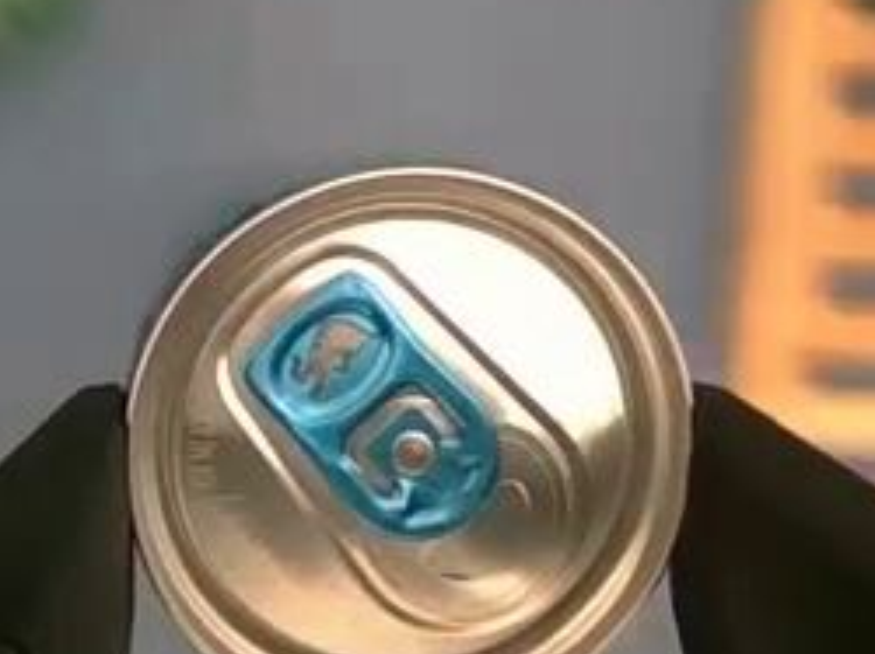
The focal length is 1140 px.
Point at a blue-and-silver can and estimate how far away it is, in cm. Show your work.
Pixel: (407, 414)
Opposite edges: (131, 449), (687, 449)
Apparent size = 687 - 131 = 556 px
Physical size ≈ 4.5 cm
Distance = focal length * physical size / apparent size = 1140 * 4.5 / 556 = 9.2 cm
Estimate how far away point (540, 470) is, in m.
0.092
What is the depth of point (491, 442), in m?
0.091
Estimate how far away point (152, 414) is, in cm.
9.3
